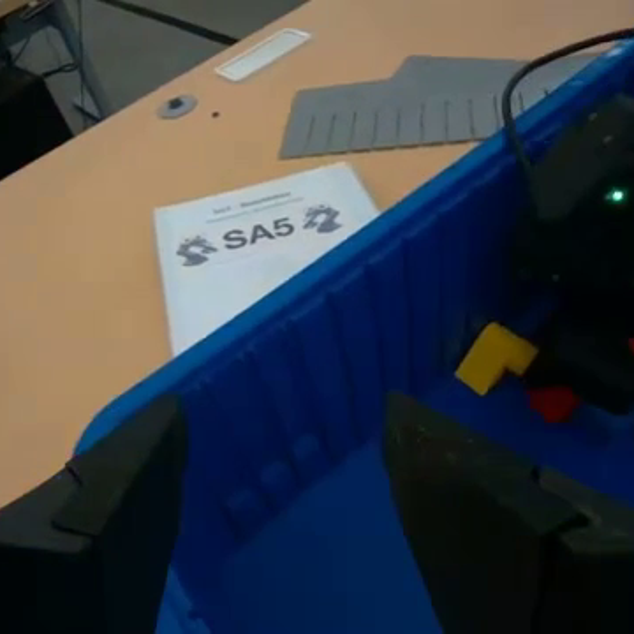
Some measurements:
Question: Relative to the blue bin located at (291, 562), is the gripper on the right?
Answer: No

Question: In the wrist camera image, does the blue bin located at (291, 562) need to be moved right or left to be at the red block located at (553, 398)?
Answer: Right

Question: If the red block located at (553, 398) is your reference, is the blue bin located at (291, 562) up or down in this image?
Answer: Down

Question: Is the gripper's fingertip position past the blue bin located at (291, 562) after moving 53 centimeters forward?
Answer: Yes

